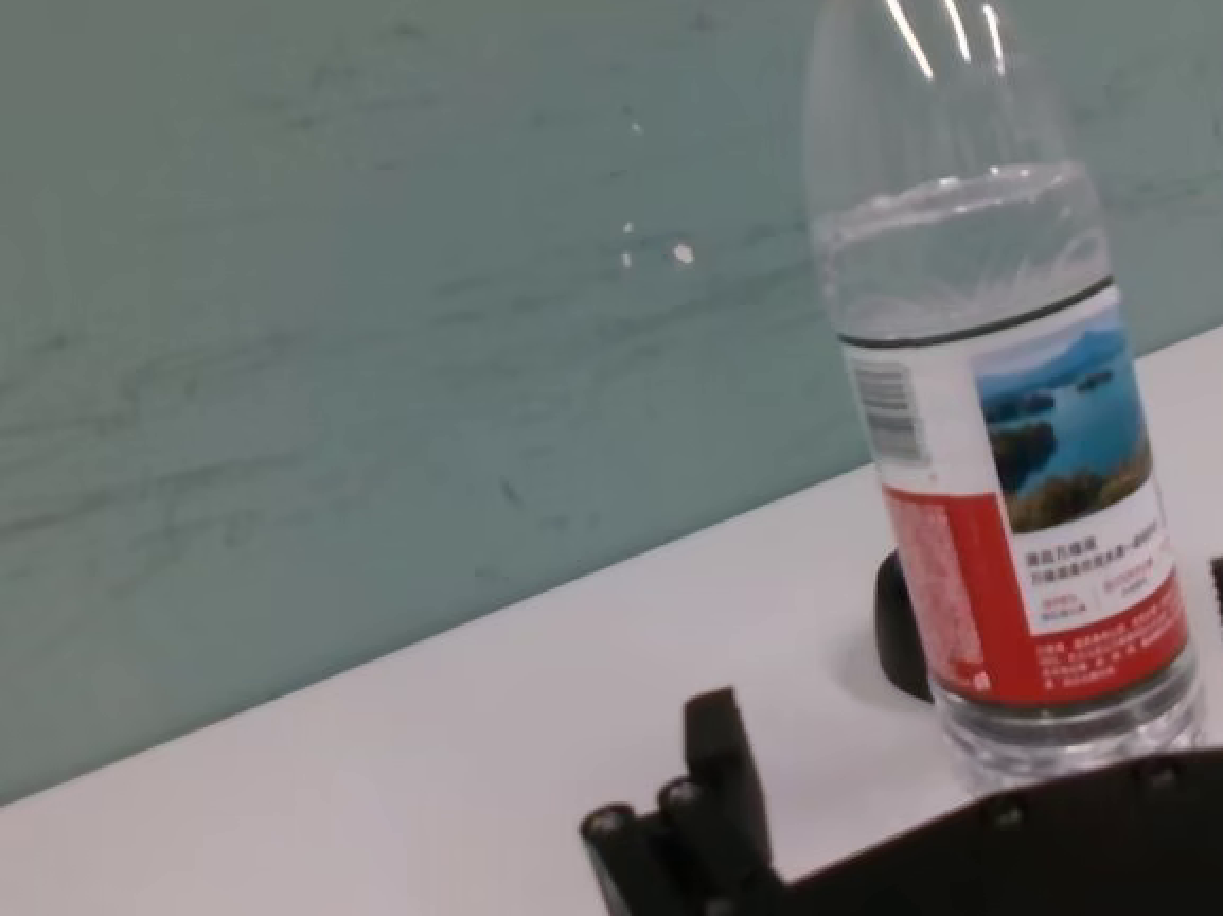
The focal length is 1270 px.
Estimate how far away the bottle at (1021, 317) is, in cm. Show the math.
Physical span ≈ 5.9 cm
Edges: (846, 354), (1118, 297)
Apparent span = √((1118 - 846)² + (354 - 297)²) = 278 px
Depth = focal length × physical span / apparent span = 1270 × 5.9 / 278 = 27.0 cm
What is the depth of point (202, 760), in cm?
48.8
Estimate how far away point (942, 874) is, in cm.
13.5
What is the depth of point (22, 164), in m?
0.470
